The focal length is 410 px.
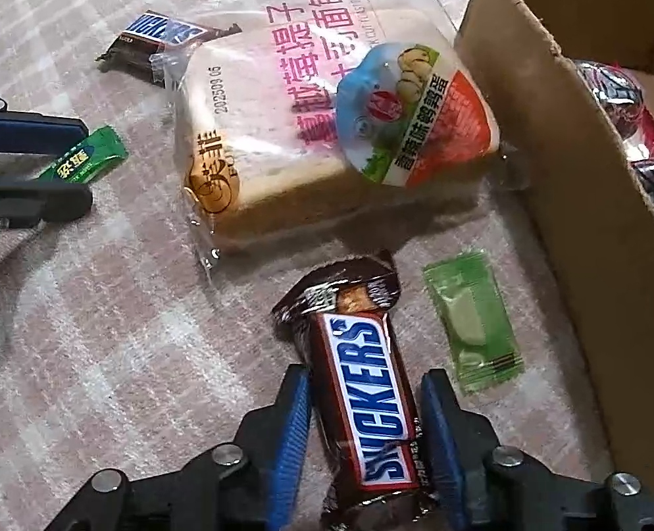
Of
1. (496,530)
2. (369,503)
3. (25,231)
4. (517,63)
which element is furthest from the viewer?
(25,231)

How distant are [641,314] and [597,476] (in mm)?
70

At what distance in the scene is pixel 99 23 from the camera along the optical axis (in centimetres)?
18.9

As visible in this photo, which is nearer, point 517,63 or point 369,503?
point 369,503

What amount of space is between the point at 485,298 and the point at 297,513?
0.095m

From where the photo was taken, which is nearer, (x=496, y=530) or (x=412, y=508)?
(x=496, y=530)

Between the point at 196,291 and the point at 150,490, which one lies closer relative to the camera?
the point at 150,490

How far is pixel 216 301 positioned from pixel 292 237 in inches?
1.36

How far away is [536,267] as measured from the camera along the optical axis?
139 millimetres

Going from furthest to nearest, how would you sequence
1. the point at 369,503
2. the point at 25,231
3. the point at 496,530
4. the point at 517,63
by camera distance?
1. the point at 25,231
2. the point at 517,63
3. the point at 369,503
4. the point at 496,530

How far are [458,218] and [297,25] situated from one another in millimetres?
92

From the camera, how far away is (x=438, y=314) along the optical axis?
0.436ft

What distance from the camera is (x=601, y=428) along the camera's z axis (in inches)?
4.61

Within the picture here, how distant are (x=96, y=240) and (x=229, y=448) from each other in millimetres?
105

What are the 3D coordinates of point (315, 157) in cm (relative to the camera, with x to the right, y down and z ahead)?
(-0.4, -3.2, 11.8)

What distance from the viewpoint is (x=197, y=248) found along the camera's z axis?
14.0 cm

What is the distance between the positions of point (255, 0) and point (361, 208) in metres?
0.152

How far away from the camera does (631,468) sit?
0.099 m

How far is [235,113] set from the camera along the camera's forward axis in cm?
11.8

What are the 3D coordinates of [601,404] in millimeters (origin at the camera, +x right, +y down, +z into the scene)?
(99, 51, 117)

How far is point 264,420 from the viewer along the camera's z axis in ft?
0.296

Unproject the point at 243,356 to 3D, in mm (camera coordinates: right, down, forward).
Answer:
(-27, 29, 128)

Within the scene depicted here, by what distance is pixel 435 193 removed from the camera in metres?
0.129
